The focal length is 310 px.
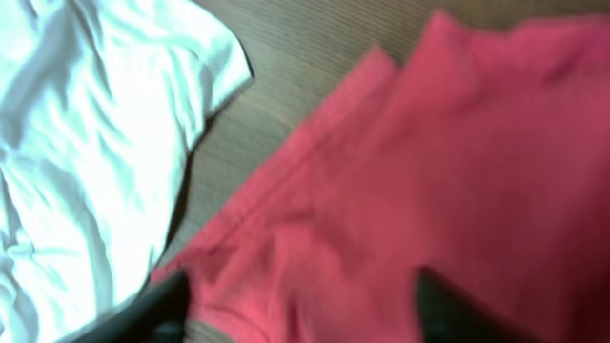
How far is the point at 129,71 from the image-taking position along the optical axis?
0.166 meters

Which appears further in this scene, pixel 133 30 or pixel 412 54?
pixel 133 30

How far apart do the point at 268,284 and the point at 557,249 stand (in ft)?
0.458

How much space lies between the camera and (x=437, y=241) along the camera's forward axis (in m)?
0.149

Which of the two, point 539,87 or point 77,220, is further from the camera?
point 77,220

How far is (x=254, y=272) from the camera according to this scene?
0.549ft

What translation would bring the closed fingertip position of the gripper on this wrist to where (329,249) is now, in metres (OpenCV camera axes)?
(0.013, 0.006, 0.063)

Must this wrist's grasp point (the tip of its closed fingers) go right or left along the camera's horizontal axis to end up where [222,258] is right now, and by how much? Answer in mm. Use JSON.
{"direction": "left", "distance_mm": 45}

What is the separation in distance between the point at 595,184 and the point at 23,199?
302mm

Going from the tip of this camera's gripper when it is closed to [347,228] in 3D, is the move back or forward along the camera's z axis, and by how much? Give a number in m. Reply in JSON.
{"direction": "forward", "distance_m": 0.061}

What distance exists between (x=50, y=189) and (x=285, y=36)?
6.38 inches

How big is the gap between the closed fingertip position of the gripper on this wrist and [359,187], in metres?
0.070

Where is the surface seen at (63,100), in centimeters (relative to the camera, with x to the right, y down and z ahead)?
(-13.6, -4.0, 17.2)

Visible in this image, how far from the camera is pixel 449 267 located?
0.490 ft

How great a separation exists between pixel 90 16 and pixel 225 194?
12.0cm

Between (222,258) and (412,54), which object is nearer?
(412,54)

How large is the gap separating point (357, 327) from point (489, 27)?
0.516ft

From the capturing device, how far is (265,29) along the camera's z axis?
15.6 centimetres

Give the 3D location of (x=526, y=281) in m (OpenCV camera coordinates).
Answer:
(0.103, 0.051, 0.142)

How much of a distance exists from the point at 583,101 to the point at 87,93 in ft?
0.810

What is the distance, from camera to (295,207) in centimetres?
16.0

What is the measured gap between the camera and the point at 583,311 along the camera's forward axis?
13.9cm

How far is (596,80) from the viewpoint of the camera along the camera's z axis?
0.425ft

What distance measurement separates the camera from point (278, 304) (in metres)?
0.165

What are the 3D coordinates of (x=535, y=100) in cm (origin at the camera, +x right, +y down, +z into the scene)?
(10.3, -3.2, 13.7)
